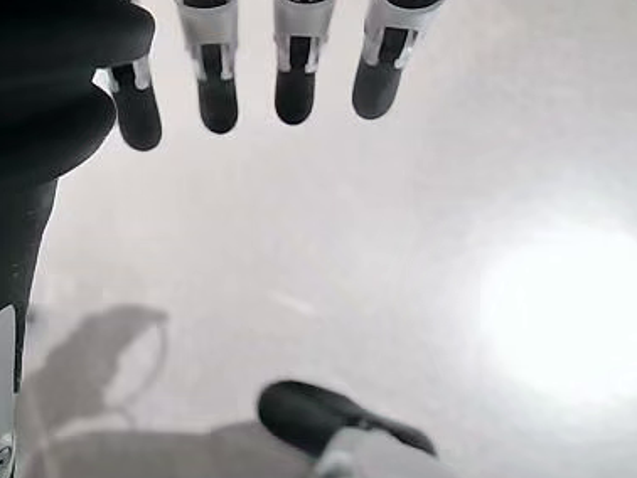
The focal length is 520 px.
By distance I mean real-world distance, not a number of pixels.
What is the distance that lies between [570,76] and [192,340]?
524 mm

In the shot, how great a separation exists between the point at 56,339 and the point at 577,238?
61.8 cm

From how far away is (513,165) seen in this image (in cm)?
59.8

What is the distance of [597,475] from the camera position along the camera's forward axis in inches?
22.36

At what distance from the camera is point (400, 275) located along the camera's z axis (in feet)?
1.97

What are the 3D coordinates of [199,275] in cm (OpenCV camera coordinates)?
(-14.5, 4.4, 62.8)

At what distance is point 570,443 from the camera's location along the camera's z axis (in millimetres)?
572

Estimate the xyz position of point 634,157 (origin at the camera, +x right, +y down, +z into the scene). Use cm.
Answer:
(33.0, -8.8, 58.7)

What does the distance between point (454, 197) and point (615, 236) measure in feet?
0.53

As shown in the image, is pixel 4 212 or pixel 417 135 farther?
pixel 417 135

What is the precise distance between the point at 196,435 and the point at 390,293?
278 millimetres

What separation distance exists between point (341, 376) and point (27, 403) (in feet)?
1.30

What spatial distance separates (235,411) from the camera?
24.02 inches

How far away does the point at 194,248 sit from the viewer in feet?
2.07

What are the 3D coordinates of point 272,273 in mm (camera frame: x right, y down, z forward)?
(-56, 41, 618)

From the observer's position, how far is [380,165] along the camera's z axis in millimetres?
614

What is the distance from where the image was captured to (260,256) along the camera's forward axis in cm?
62.1

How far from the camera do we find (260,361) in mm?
611

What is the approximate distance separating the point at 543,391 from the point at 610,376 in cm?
6.6

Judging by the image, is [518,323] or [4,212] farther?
[518,323]
